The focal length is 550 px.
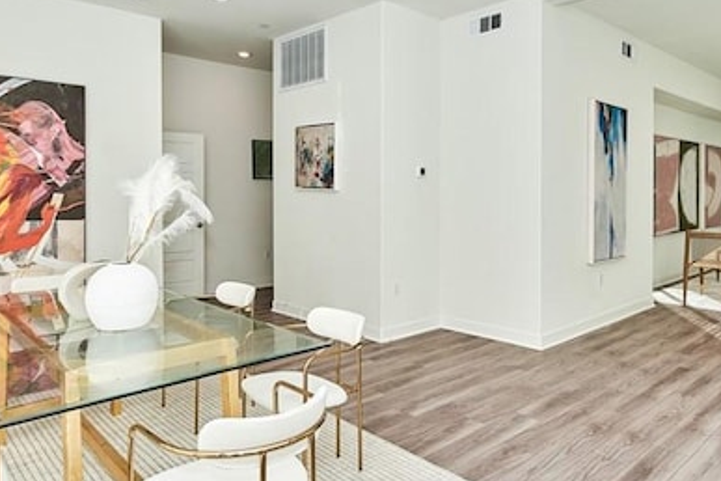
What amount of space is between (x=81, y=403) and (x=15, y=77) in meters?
3.68

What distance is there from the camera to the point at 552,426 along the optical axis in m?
3.16

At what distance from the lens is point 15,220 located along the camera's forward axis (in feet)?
14.4

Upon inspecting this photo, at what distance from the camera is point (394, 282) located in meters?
4.95

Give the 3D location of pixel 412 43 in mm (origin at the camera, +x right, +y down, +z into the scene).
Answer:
(485, -1827, 4958)

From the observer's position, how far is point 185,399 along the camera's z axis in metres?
3.60

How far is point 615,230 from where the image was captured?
5444 mm

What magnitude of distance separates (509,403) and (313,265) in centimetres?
258

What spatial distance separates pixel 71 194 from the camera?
4644mm

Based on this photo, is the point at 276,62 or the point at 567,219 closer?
the point at 567,219

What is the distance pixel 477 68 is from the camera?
195 inches

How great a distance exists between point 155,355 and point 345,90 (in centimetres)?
351

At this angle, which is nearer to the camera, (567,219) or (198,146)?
(567,219)

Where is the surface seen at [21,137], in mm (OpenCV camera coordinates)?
(-2726, -841, 4380)

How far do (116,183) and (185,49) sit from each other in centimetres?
215

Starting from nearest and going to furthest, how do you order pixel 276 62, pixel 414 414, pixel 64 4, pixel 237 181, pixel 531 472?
pixel 531 472 < pixel 414 414 < pixel 64 4 < pixel 276 62 < pixel 237 181

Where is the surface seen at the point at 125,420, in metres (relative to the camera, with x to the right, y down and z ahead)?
(-1.36, 1.04, 3.25)

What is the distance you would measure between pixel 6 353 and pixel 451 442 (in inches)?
83.9

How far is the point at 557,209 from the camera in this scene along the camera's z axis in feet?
15.6

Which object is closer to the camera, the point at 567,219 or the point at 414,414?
the point at 414,414

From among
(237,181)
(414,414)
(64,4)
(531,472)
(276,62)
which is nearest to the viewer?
(531,472)

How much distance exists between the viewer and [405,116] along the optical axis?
495 centimetres

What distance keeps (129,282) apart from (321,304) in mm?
3123
